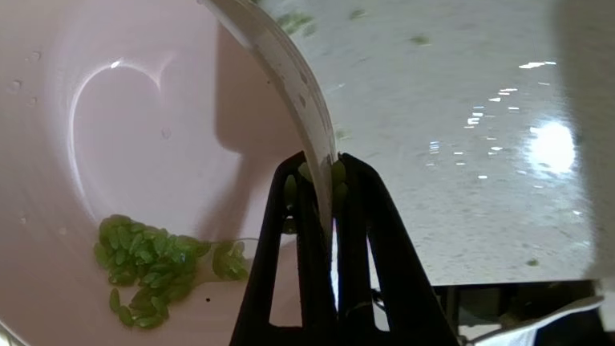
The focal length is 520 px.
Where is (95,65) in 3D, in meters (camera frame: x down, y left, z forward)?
(-0.035, 0.069, 0.166)

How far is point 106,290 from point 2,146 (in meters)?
0.059

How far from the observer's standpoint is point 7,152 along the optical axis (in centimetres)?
16.5

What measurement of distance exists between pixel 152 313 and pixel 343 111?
300mm

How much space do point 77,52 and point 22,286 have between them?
0.079 m

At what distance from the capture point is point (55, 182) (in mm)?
176

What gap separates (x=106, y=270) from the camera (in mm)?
179

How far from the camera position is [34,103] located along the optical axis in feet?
0.543

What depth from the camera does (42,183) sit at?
0.568 ft

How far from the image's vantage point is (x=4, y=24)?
5.72 inches

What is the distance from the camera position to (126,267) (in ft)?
0.583

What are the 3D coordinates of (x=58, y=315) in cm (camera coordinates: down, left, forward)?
(4.8, 8.4, 16.7)

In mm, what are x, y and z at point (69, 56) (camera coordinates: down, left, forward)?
(-37, 76, 162)

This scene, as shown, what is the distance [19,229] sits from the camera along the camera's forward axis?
0.550 ft

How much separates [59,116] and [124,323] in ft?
0.242

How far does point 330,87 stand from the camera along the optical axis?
439mm
